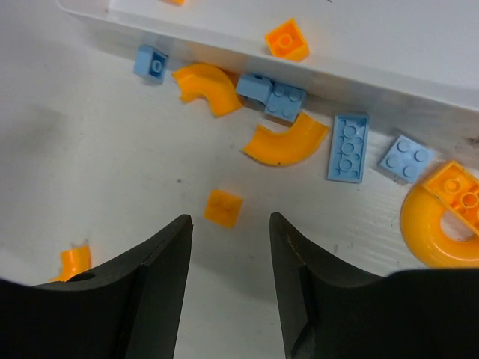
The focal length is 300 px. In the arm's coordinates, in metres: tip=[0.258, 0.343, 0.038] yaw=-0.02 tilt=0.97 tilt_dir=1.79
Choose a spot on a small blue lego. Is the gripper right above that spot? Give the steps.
Small blue lego: pixel (352, 127)
Where the gripper would land: (237, 218)
Gap right in the picture ≈ 0.059 m
Gap up in the picture ≈ 0.043 m
Picture right, in the arm's axes = (cos(yaw), sin(yaw)) = (cos(-0.02), sin(-0.02)) = (1.000, -0.020)
Picture up, in the arm's axes = (-sin(yaw), cos(yaw)) = (0.020, 1.000)
Move = gap right × picture right + gap up × picture up = 0.059 × (1.000, -0.020) + 0.043 × (0.020, 1.000) = (0.060, 0.042) m
Goal = tip + move = (0.258, 0.343) + (0.060, 0.042) = (0.318, 0.385) m
Distance to move = √(0.060² + 0.042²) = 0.073 m
Lined up (within 0.02 m)? 0.073 ≥ 0.02, so no
